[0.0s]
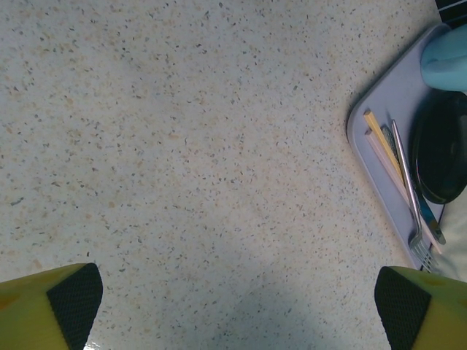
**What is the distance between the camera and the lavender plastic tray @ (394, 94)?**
approx. 333 mm

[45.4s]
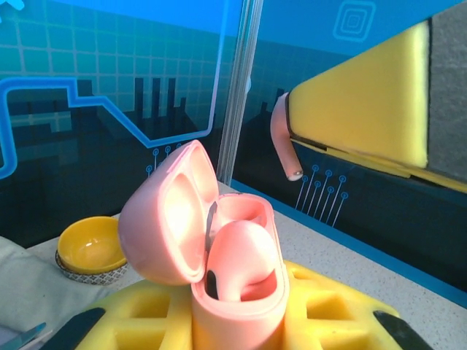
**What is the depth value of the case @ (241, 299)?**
approx. 60 mm

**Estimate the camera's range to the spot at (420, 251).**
approx. 632 mm

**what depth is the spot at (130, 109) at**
approx. 579 mm

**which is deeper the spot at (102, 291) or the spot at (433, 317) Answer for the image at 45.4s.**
the spot at (433, 317)

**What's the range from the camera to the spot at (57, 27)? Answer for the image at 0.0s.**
approx. 182 mm

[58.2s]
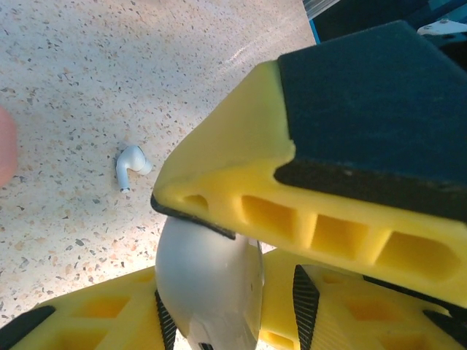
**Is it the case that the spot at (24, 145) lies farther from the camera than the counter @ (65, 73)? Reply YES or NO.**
NO

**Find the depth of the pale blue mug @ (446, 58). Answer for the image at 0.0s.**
approx. 318 mm

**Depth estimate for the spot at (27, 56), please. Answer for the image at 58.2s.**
approx. 168 mm

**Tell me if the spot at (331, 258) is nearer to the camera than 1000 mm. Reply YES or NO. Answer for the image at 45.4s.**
YES

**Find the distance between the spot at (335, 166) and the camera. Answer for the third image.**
approx. 37 mm

